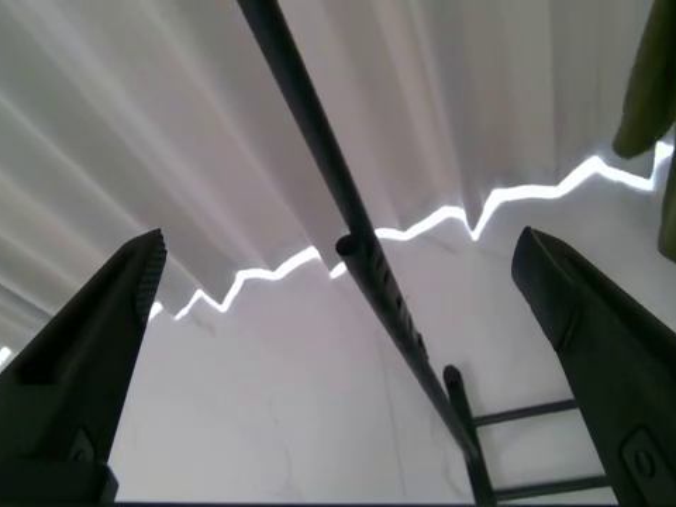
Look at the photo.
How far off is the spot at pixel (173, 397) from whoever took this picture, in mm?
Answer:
1313 mm
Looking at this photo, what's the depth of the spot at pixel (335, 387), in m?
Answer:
1.165 m
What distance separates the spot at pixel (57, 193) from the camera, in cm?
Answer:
111.5 cm
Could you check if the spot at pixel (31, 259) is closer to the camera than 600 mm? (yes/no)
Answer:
No
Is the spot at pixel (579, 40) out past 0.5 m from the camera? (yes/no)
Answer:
Yes
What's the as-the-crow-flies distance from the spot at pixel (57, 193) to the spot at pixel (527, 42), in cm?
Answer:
116.1 cm
